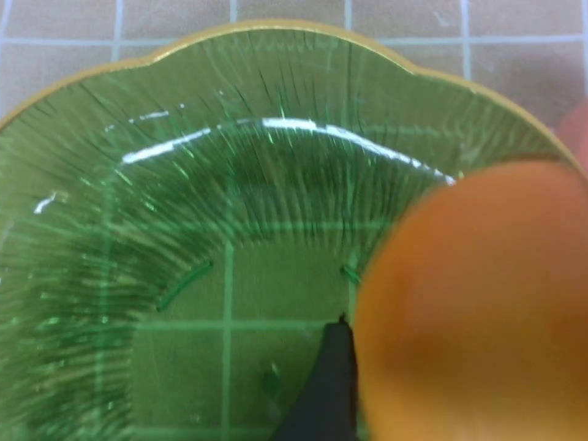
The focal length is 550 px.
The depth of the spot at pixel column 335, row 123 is 0.218 m.
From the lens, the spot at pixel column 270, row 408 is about 0.220 m away.
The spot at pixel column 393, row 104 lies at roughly 0.207 m from the camera.
